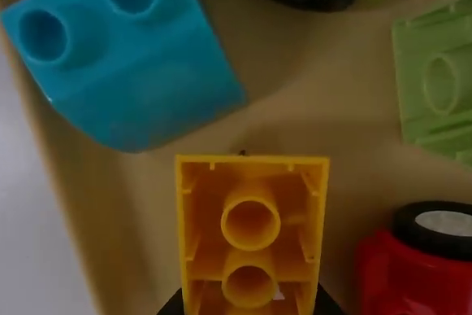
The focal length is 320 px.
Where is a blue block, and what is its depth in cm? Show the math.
Position in the image: (129, 63)
Endpoints: (45, 95), (204, 15)
Size in the image = sqrt((204 - 45)^2 + (95 - 15)^2) = 178 px
True size ≈ 3.2 cm
Distance from the camera = focal length * true size / size in the image = 320 * 3.2 / 178 = 5.8 cm
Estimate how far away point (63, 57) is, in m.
0.052
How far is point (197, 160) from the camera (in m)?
0.069
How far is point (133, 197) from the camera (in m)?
0.096
